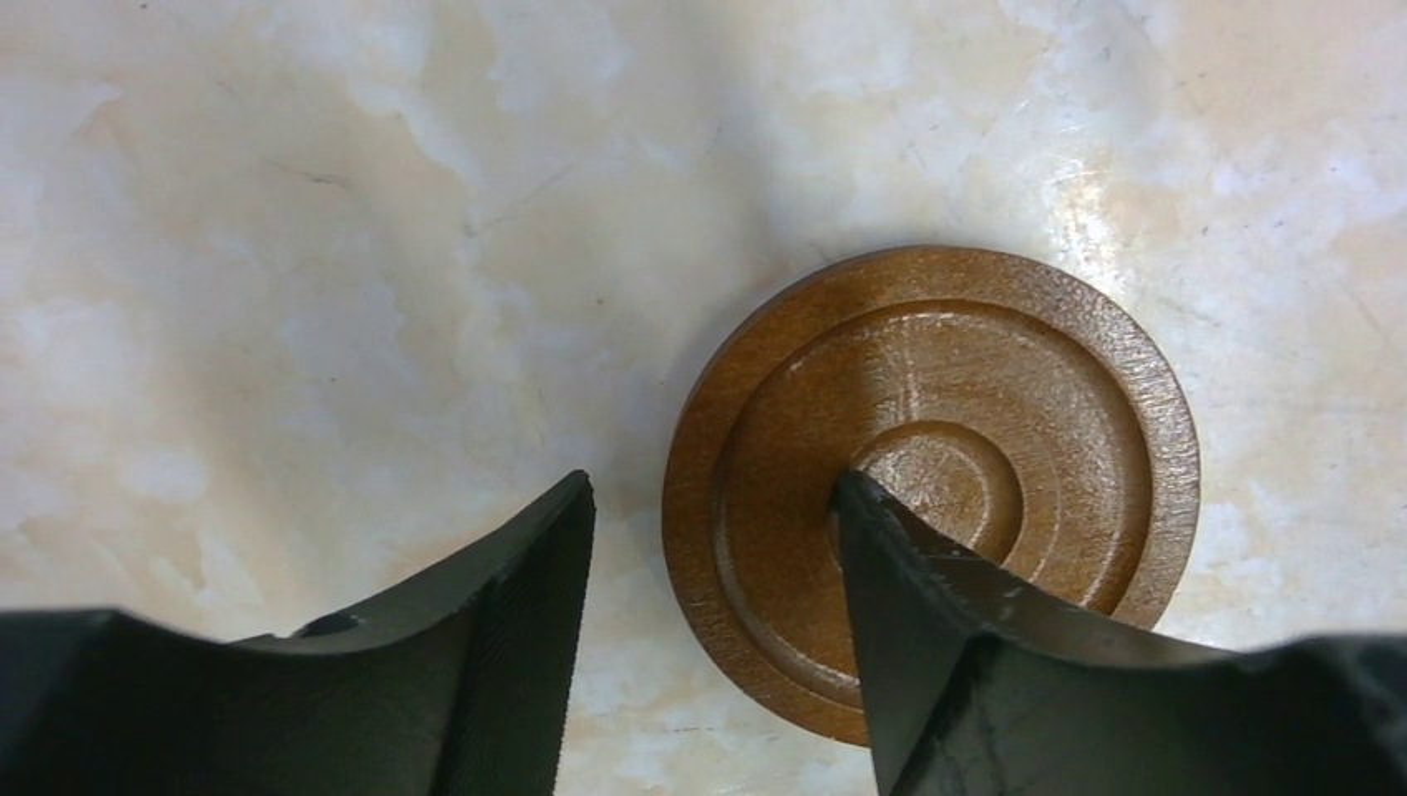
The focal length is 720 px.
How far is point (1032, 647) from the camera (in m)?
0.061
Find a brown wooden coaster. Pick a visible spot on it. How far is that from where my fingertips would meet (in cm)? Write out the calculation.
Where the fingertips would meet: pixel (715, 491), depth ~ 14.9 cm
Brown wooden coaster: pixel (939, 368), depth ~ 14.3 cm
Forward = object depth - fingertip depth = 14.3 - 14.9 = -0.6 cm
Right of the fingertips ~ 4.5 cm
Down from the fingertips ~ -2.5 cm
Straight-line distance = sqrt(forward**2 + right**2 + down**2) = sqrt((-0.6)**2 + 4.5**2 + (-2.5)**2) = 5.2 cm
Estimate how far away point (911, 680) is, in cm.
9.4
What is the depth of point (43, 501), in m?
0.154
